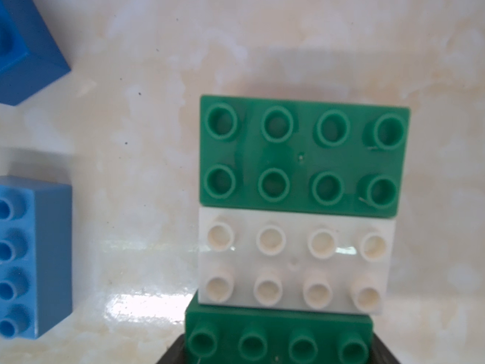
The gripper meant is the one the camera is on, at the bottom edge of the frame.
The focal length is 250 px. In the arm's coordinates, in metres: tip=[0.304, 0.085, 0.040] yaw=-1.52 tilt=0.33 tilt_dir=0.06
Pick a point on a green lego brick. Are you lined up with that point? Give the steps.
Green lego brick: at (294, 156)
Going straight down, the gripper lands at: (276, 352)
Error right in the image ≈ 0.004 m
Error up in the image ≈ 0.068 m
Image right, in the arm's axes = (cos(yaw), sin(yaw)) = (cos(-1.52), sin(-1.52)) = (0.051, -0.999)
Image up, in the arm's axes = (-sin(yaw), cos(yaw)) = (0.999, 0.051)
Move = error right × image right + error up × image up = 0.004 × (0.051, -0.999) + 0.068 × (0.999, 0.051) = (0.068, -0.001) m
Goal = tip + move = (0.304, 0.085) + (0.068, -0.001) = (0.372, 0.084) m
Length of the move = √(0.068² + (-0.001)²) = 0.068 m
Lined up (within 0.02 m)? 0.068 ≥ 0.02, so no
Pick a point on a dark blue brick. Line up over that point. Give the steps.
Dark blue brick: at (0, 55)
Going straight down, the gripper lands at: (276, 352)
Error right in the image ≈ -0.103 m
Error up in the image ≈ 0.102 m
Image right, in the arm's axes = (cos(yaw), sin(yaw)) = (cos(-1.52), sin(-1.52)) = (0.051, -0.999)
Image up, in the arm's axes = (-sin(yaw), cos(yaw)) = (0.999, 0.051)
Move = error right × image right + error up × image up = -0.103 × (0.051, -0.999) + 0.102 × (0.999, 0.051) = (0.097, 0.108) m
Goal = tip + move = (0.304, 0.085) + (0.097, 0.108) = (0.401, 0.193) m
Length of the move = √(0.097² + 0.108²) = 0.145 m
Lined up to begin with (within 0.02 m)? 0.145 ≥ 0.02, so no
